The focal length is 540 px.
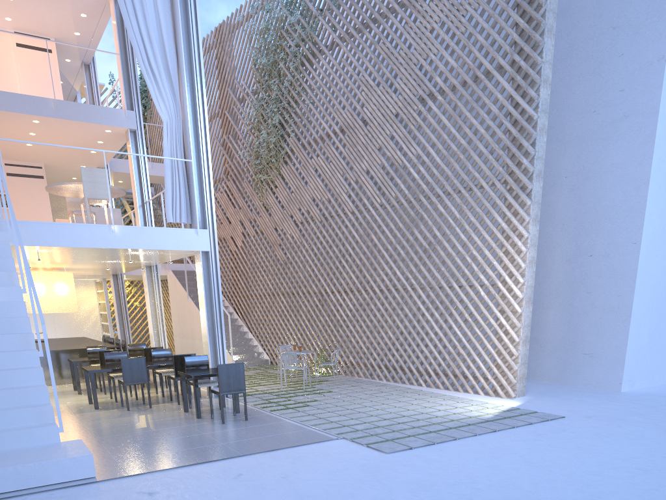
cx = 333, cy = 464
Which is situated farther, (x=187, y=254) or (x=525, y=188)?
(x=187, y=254)

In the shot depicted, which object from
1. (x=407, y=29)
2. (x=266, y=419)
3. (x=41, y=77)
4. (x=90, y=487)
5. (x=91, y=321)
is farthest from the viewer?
(x=91, y=321)

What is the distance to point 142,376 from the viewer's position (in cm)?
429

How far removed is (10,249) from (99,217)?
2034mm

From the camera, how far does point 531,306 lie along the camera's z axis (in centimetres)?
435

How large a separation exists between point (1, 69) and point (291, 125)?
323 cm

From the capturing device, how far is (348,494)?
2.37 m

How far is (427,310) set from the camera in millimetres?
5027

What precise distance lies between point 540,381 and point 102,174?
4244mm

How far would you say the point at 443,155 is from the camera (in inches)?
179

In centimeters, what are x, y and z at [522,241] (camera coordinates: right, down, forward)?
(147, -174, 416)

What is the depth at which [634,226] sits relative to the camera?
14.3 ft

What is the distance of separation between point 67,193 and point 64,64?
12.4ft

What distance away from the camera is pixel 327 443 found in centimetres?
323

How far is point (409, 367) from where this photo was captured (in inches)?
211

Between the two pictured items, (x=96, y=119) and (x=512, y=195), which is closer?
(x=512, y=195)

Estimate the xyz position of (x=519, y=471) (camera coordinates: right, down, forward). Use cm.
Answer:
(92, 3, 263)

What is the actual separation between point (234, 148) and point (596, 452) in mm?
6394

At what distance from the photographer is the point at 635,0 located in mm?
4057

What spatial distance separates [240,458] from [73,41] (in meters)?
6.33

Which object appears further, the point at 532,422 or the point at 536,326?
the point at 536,326

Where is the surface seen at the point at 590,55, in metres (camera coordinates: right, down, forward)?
(2.12, -3.37, 4.41)

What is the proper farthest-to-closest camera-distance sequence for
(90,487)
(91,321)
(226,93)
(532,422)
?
1. (91,321)
2. (226,93)
3. (532,422)
4. (90,487)
